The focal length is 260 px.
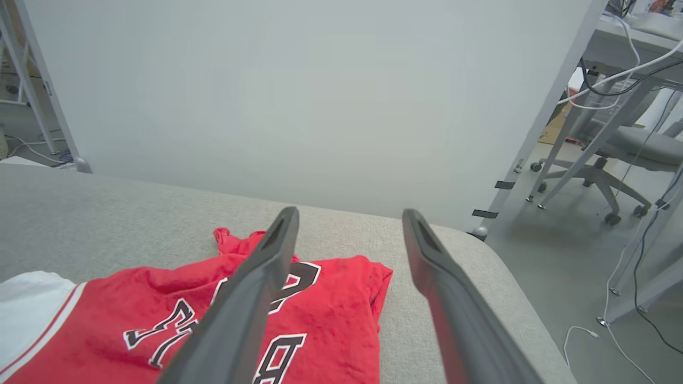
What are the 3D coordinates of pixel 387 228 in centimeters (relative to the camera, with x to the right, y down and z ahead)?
(8.4, 6.6, 47.2)

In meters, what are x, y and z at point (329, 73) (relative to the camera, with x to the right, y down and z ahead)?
(-0.024, -0.252, 0.558)

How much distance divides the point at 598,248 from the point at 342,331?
153.2 centimetres

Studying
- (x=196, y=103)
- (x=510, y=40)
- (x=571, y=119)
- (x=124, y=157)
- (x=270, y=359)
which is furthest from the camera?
(x=571, y=119)

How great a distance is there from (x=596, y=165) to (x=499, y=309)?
1.814 meters

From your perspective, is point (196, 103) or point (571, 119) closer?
point (196, 103)

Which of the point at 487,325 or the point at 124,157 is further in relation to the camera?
the point at 124,157

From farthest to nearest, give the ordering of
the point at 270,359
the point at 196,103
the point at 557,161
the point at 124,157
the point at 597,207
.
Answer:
the point at 557,161 → the point at 597,207 → the point at 124,157 → the point at 196,103 → the point at 270,359

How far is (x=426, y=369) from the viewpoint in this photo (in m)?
0.263

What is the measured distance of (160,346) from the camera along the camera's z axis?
0.716ft

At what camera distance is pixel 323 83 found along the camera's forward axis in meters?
0.570

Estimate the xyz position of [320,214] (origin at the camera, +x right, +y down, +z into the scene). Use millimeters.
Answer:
(-37, 41, 478)

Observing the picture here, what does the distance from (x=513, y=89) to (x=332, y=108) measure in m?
0.383

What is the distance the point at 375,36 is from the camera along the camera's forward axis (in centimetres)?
51.3

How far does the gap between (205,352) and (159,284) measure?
11.20 inches

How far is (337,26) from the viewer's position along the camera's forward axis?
0.512 m

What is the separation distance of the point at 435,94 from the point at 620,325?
100.2cm

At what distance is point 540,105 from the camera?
0.544 meters

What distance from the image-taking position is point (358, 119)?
1.981 ft

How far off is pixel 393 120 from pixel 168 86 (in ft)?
1.748

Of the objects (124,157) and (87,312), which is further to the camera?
(124,157)

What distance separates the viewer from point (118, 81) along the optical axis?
61.2cm

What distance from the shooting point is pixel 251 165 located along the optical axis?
694 mm
